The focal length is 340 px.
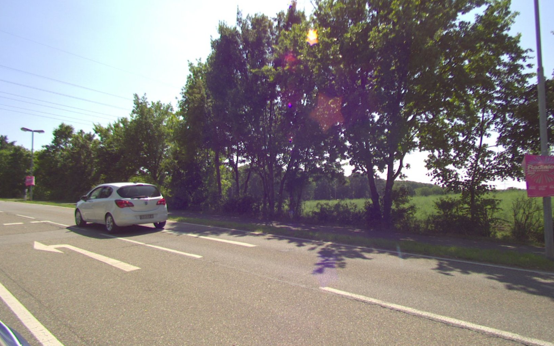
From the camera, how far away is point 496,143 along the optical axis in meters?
12.9

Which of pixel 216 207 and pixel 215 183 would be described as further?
pixel 215 183

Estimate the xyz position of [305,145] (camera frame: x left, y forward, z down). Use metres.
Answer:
(-1.31, 15.31, -1.19)

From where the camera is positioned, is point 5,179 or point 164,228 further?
point 5,179

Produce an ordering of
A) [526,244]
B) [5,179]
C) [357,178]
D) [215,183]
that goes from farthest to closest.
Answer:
[5,179] > [215,183] > [357,178] > [526,244]

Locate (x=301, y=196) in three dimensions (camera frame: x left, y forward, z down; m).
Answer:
(-1.41, 19.37, 1.34)

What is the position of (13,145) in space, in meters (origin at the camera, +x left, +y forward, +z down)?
(48.53, 64.06, -4.85)

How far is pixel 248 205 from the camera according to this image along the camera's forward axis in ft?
62.1

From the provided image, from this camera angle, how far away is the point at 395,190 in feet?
45.6

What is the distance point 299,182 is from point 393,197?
682 centimetres

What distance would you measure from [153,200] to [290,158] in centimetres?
1036

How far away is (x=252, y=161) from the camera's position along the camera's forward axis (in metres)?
18.8

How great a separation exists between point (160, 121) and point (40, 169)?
2536 cm

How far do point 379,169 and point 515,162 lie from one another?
5.31 metres

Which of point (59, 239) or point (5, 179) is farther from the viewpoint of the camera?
point (5, 179)

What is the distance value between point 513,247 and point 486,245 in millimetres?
675

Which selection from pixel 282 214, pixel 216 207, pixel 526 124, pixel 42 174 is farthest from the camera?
pixel 42 174

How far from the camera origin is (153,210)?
29.8 feet

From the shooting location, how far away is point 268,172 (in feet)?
67.9

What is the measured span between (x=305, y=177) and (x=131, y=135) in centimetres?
1732

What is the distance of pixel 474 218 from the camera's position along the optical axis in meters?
12.4

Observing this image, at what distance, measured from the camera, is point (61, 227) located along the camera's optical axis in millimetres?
12107

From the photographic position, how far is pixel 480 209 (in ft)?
38.6
